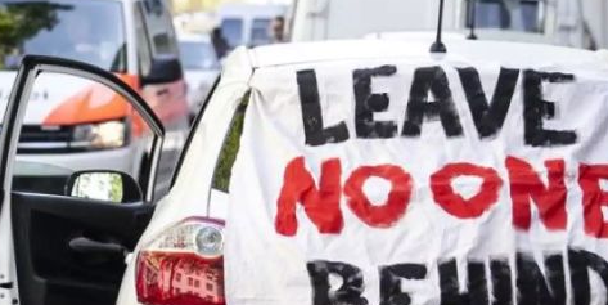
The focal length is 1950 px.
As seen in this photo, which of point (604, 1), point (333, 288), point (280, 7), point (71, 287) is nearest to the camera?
point (333, 288)

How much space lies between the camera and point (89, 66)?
6.13 m

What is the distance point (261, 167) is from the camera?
5064mm

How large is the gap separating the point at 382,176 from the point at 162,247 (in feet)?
1.95

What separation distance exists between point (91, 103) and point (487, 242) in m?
8.38

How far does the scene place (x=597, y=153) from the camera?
512 cm

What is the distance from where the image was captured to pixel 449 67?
5.21 metres

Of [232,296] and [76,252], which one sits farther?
[76,252]

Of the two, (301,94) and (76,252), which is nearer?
(301,94)

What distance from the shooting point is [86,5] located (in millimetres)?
14306

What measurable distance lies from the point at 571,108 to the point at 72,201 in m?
1.90

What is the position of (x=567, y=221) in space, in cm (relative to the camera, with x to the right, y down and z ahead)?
(68, 18, 499)

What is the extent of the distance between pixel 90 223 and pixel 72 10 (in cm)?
810

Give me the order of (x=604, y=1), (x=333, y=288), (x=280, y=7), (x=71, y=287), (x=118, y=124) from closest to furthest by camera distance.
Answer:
(x=333, y=288)
(x=71, y=287)
(x=118, y=124)
(x=604, y=1)
(x=280, y=7)

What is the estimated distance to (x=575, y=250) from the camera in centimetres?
496

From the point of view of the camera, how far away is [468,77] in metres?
5.17

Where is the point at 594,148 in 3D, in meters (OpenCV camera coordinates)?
(0.77, -0.01, 5.12)

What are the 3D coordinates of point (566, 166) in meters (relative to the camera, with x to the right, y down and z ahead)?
(0.68, 0.04, 5.06)

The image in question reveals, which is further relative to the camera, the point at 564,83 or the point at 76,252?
the point at 76,252

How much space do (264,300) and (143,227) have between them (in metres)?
1.63

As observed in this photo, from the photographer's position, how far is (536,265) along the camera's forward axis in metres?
4.94

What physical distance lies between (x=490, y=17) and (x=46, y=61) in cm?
840

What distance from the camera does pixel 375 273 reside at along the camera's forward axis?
193 inches
